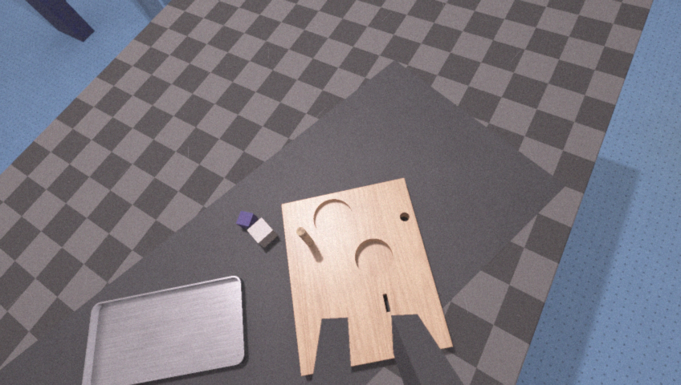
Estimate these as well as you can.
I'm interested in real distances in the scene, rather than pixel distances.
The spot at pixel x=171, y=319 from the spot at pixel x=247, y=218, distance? 142 millimeters.
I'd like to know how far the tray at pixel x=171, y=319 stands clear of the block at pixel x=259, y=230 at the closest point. 44 millimeters.
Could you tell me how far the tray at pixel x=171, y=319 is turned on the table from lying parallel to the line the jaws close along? 7°.
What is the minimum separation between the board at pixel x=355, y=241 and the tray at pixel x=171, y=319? 58 millimeters.
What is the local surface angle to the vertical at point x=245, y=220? 89°.
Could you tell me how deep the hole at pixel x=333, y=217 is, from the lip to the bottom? 7 millimeters.
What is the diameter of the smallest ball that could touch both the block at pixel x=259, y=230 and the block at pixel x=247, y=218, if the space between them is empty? 5 millimeters.
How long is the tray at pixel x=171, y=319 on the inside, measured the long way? 177 millimeters.
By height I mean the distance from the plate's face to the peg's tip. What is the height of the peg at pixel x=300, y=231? 51 millimeters.
